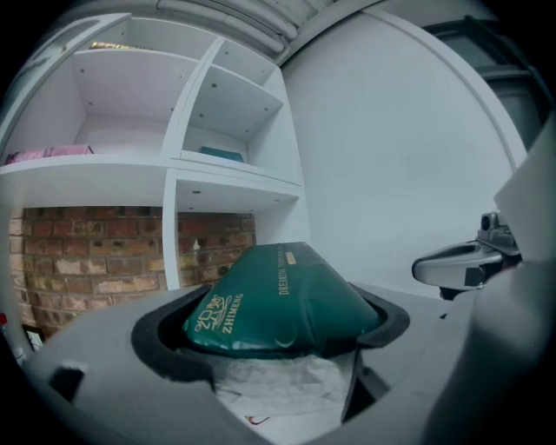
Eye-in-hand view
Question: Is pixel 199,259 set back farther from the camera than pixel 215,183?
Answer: Yes.

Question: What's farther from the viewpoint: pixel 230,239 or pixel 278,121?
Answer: Pixel 230,239.

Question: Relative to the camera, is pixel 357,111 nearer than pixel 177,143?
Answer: No.

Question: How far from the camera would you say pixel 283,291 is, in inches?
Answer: 3.0 inches.

